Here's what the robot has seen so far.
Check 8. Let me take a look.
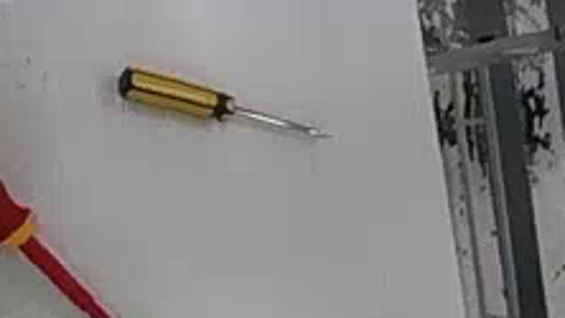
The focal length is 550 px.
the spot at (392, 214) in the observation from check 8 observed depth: 496 mm
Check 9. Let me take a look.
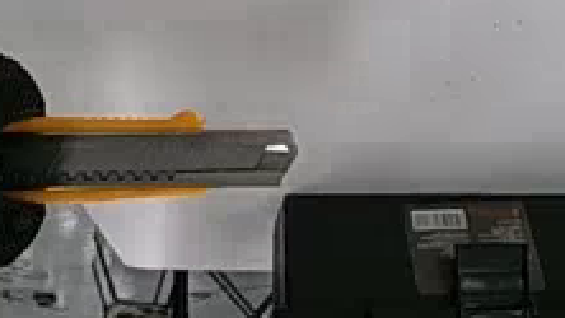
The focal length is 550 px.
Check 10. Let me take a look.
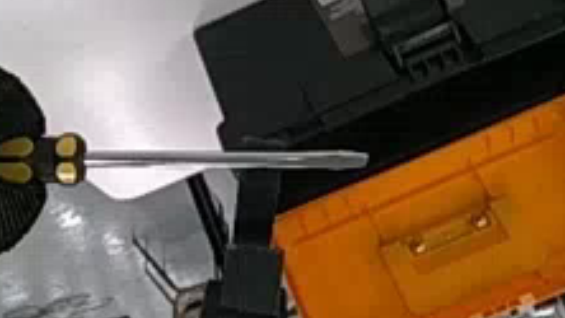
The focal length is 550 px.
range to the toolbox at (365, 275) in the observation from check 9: 478 mm
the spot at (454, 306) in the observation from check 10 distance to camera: 581 mm
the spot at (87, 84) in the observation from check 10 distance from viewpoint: 504 mm
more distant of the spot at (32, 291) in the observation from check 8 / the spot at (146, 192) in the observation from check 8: The spot at (146, 192) in the observation from check 8
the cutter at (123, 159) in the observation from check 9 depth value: 187 mm
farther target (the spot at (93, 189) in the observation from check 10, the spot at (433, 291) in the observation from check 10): The spot at (93, 189) in the observation from check 10
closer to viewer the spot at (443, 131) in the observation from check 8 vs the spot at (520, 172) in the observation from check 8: The spot at (443, 131) in the observation from check 8
